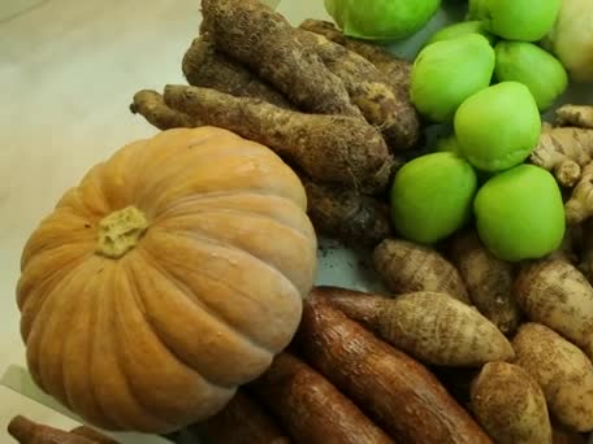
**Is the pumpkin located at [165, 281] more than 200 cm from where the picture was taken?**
no

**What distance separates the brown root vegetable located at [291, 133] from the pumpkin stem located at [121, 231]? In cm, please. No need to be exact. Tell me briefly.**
Roughly 18 cm in a straight line.

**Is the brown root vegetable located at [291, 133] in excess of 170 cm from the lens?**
no

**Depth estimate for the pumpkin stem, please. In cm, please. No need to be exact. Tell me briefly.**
I'd estimate 87 cm.

